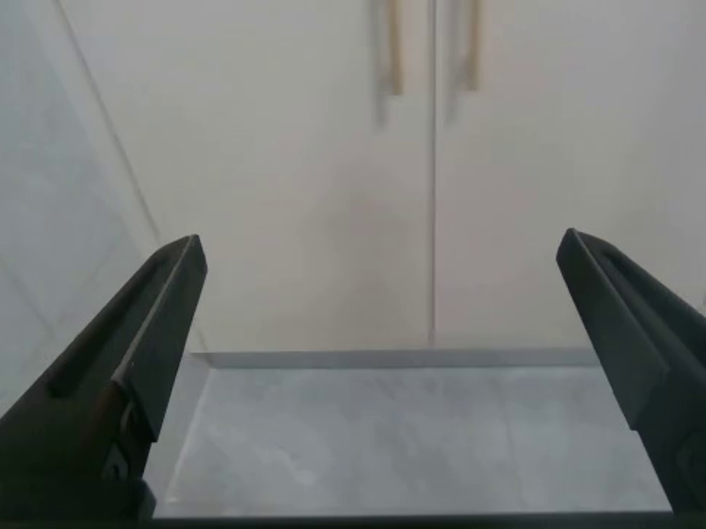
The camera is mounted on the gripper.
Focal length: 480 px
Would you say the double cabinet doors at <431, 147> sits under 100cm away from the camera? Answer in JSON. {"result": true}
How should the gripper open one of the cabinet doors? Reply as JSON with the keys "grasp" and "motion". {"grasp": "close the fingers around one of the upright handles", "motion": "pull gently outward, letting the door swing on its hinge"}
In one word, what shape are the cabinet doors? Rectangular
Which is the far one, point <596, 56> or point <605, 194>? Answer in JSON. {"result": "point <605, 194>"}
what's the real distance point <264, 353> to point <227, 396>
Answer in centimetres. Answer in JSON. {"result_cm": 10.8}
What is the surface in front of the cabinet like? Smooth grey, marble-like surface
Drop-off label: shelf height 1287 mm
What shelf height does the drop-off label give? 1287 mm
Camera-to-point <264, 353> range? Answer in centimetres. Answer in JSON. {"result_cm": 92.5}
